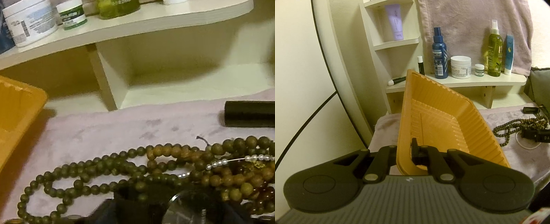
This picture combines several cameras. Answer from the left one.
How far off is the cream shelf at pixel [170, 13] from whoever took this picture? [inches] 9.6 in.
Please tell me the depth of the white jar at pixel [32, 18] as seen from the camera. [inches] 11.6 in.
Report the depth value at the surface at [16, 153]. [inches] 11.4 in.
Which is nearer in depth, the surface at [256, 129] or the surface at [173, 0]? The surface at [256, 129].
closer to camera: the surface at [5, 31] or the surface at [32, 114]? The surface at [32, 114].
